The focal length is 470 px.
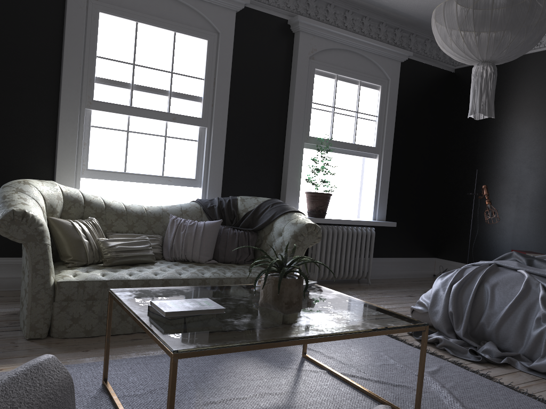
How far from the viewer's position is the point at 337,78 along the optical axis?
655cm

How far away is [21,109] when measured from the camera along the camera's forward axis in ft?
15.3

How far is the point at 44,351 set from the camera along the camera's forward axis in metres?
3.19

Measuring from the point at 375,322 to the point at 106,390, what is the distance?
1541 millimetres

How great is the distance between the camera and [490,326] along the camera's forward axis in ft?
13.2

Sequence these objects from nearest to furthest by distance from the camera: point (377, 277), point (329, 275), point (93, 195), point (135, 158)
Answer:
point (93, 195), point (135, 158), point (329, 275), point (377, 277)

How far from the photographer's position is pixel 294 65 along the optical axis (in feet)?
20.4

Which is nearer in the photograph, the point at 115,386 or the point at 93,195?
the point at 115,386

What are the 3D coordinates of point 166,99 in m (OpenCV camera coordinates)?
(-1.21, -1.30, 5.34)

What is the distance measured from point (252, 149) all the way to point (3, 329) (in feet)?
11.5

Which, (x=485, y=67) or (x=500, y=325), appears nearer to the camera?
(x=485, y=67)

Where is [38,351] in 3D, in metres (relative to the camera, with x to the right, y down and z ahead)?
(-1.58, 0.93, 3.19)

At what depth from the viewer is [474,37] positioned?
3.13 metres

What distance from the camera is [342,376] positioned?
311 cm

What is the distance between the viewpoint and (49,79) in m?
4.78

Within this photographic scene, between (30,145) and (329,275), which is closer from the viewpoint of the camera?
(30,145)

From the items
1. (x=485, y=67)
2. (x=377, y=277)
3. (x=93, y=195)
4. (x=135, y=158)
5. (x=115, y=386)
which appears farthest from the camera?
(x=377, y=277)

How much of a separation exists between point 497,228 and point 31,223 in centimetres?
635

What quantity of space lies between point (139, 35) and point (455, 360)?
4454mm

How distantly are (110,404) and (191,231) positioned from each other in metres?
2.29

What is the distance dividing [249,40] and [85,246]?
3.37 meters

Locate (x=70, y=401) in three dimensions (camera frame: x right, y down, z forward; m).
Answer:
(-0.45, 0.41, 1.04)

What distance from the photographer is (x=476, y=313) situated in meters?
4.18
